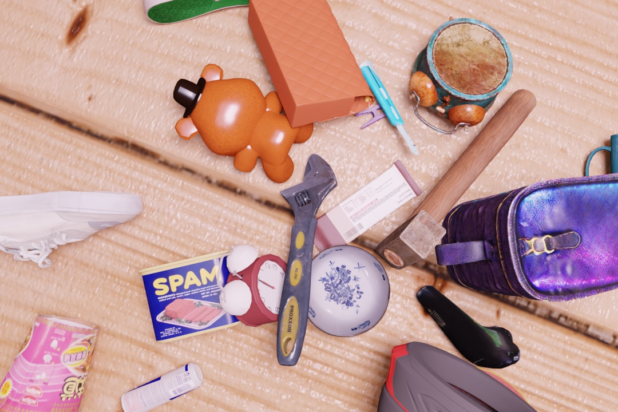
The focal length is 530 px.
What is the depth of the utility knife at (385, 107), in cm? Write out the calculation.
Opposite edges: (363, 62), (413, 153)
Real size across the line of sight ≈ 13.9 cm
Apparent size = sqrt((413 - 363)^2 + (153 - 62)^2) = 104 px
Depth = focal length * real size / apparent size = 530 * 13.9 / 104 = 70.8 cm
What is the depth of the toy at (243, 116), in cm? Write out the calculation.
Opposite edges: (180, 79), (307, 140)
Real size across the line of sight ≈ 17.6 cm
Apparent size = sqrt((307 - 180)^2 + (140 - 79)^2) = 141 px
Depth = focal length * real size / apparent size = 530 * 17.6 / 141 = 66.2 cm
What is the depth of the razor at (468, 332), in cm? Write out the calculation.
Opposite edges: (416, 296), (519, 357)
Real size across the line of sight ≈ 15.7 cm
Apparent size = sqrt((519 - 416)^2 + (357 - 296)^2) = 120 px
Depth = focal length * real size / apparent size = 530 * 15.7 / 120 = 69.3 cm
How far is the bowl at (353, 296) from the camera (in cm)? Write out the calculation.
Opposite edges: (349, 245), (349, 336)
Real size across the line of sight ≈ 11.8 cm
Apparent size = 336 - 245 = 91 px
Depth = focal length * real size / apparent size = 530 * 11.8 / 91 = 68.7 cm
